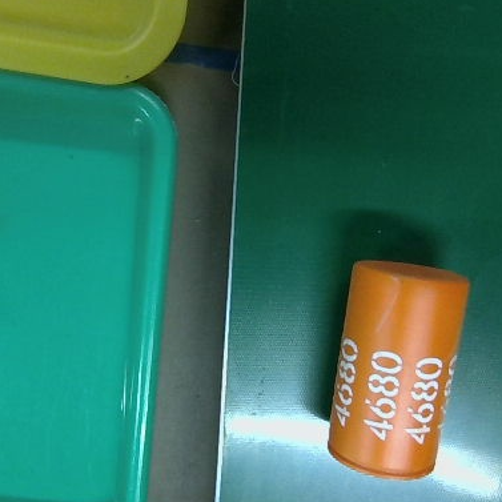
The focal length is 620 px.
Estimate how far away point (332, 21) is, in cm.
24.2
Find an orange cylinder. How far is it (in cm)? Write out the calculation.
Position in the image: (404, 321)
Opposite edges: (339, 361), (451, 379)
Size in pixels = sqrt((451 - 339)^2 + (379 - 361)^2) = 113 px
True size: about 4.3 cm
Depth = focal length * true size / size in pixels = 620 * 4.3 / 113 = 23.6 cm
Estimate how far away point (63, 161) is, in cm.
31.4
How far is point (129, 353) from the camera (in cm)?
32.9
